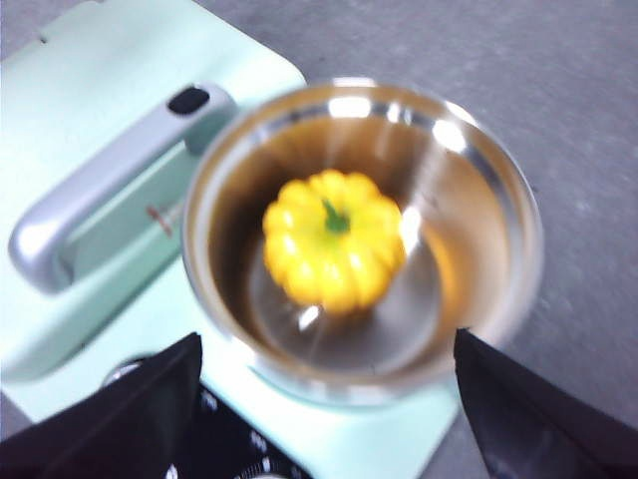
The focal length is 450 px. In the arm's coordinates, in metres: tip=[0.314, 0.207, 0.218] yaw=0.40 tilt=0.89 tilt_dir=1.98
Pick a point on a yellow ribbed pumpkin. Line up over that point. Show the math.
Yellow ribbed pumpkin: pixel (334, 239)
Spot straight below the gripper: (329, 387)
Offset right in the image ≈ 0.003 m
Offset up in the image ≈ 0.078 m
Image right, in the arm's axes = (cos(yaw), sin(yaw)) = (cos(0.40), sin(0.40)) = (0.921, 0.389)
Image up, in the arm's axes = (-sin(yaw), cos(yaw)) = (-0.389, 0.921)
Move = offset right × image right + offset up × image up = 0.003 × (0.921, 0.389) + 0.078 × (-0.389, 0.921) = (-0.028, 0.073) m
New position = tip + move = (0.314, 0.207) + (-0.028, 0.073) = (0.286, 0.280) m
Distance to move = √((-0.028)² + 0.073²) = 0.078 m
Already lined up (within 0.02 m)? 0.078 ≥ 0.02, so no
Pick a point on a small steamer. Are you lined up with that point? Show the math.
Small steamer: pixel (469, 249)
Spot straight below the gripper: (329, 387)
Offset right in the image ≈ 0.074 m
Offset up in the image ≈ 0.078 m
Image right, in the arm's axes = (cos(yaw), sin(yaw)) = (cos(0.40), sin(0.40)) = (0.921, 0.389)
Image up, in the arm's axes = (-sin(yaw), cos(yaw)) = (-0.389, 0.921)
Move = offset right × image right + offset up × image up = 0.074 × (0.921, 0.389) + 0.078 × (-0.389, 0.921) = (0.038, 0.101) m
New position = tip + move = (0.314, 0.207) + (0.038, 0.101) = (0.352, 0.308) m
Distance to move = √(0.038² + 0.101²) = 0.108 m
Lined up (within 0.02 m)? 0.108 ≥ 0.02, so no
